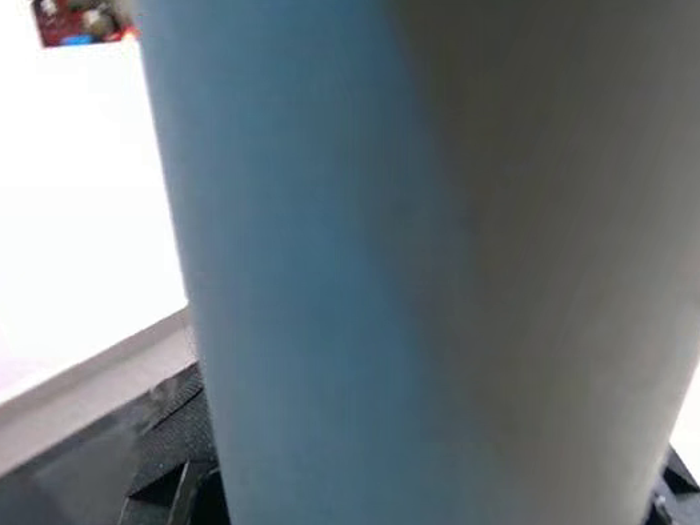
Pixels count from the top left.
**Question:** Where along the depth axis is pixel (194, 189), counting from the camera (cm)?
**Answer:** 5.2 centimeters.

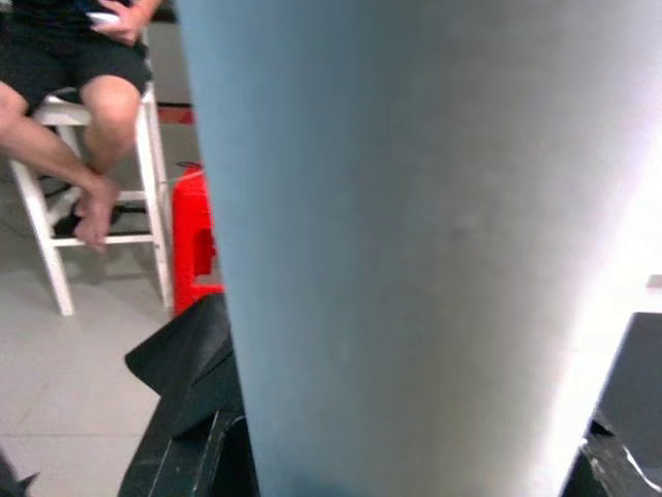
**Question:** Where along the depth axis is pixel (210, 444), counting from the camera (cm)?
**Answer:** 6.1 centimeters.

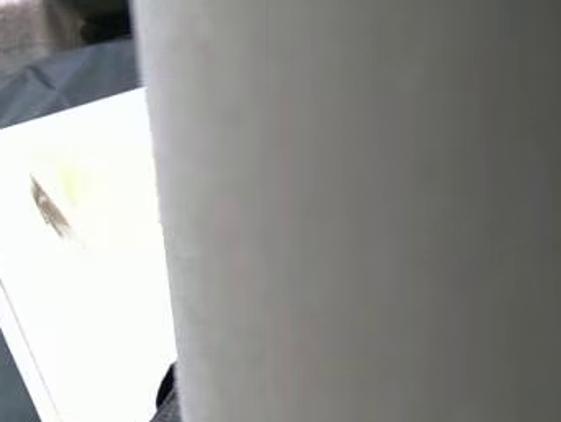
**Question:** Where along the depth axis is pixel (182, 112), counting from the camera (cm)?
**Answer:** 4.8 centimeters.

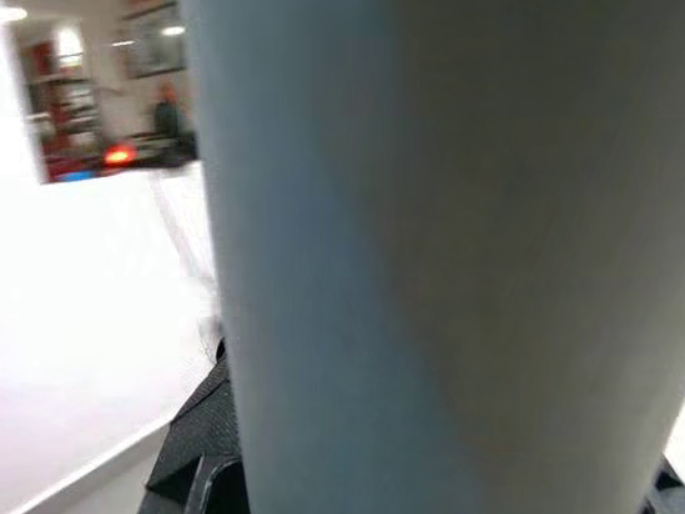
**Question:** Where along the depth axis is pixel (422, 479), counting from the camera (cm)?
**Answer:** 5.5 centimeters.

